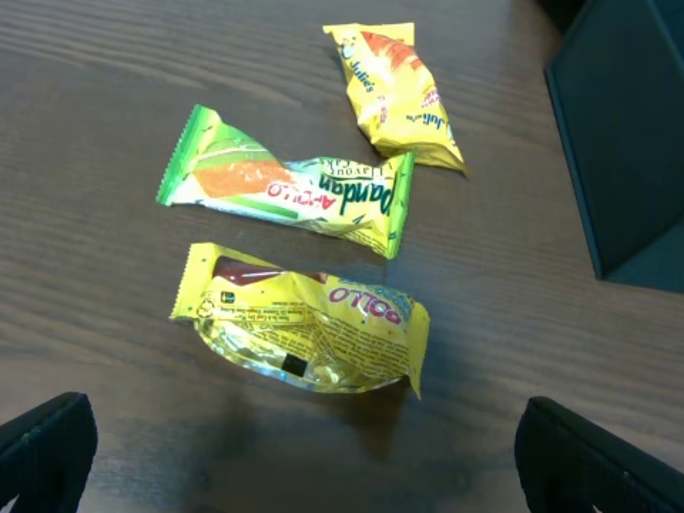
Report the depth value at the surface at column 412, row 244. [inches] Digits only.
9.7

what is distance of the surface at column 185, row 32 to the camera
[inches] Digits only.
12.2

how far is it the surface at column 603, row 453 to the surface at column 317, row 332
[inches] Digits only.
4.9

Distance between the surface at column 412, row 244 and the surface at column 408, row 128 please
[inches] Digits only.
2.5

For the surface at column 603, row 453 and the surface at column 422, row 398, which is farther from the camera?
surface at column 422, row 398

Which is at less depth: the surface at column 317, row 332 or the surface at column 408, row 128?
surface at column 317, row 332

